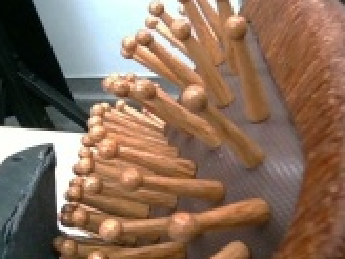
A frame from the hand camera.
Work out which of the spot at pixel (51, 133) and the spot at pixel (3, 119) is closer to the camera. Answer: the spot at pixel (51, 133)
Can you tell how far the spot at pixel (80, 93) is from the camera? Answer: 5.8 feet
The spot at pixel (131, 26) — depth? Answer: 5.0 feet
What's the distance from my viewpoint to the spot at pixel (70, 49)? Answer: 5.5 feet
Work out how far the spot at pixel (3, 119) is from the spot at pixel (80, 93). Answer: 1.1 feet
